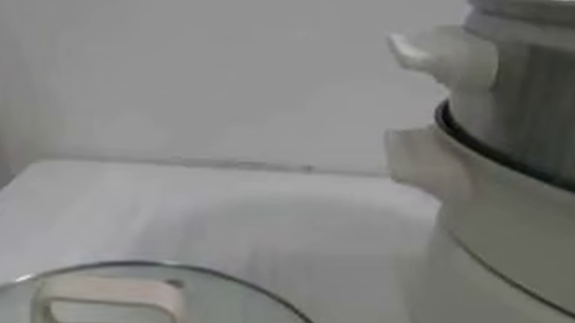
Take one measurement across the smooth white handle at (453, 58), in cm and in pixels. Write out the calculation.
True size ~ 4.6 cm
Endpoints: (396, 58), (497, 58)
Size in the image = 497 - 396 = 101 px
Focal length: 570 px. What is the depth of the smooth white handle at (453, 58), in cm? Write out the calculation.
Distance from the camera = focal length * true size / size in the image = 570 * 4.6 / 101 = 26.0 cm
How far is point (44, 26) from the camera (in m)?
0.65
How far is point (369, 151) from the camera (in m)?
0.66
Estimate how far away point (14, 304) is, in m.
0.42
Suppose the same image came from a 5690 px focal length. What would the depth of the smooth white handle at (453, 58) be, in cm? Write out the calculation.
Distance from the camera = focal length * true size / size in the image = 5690 * 4.6 / 101 = 259.1 cm
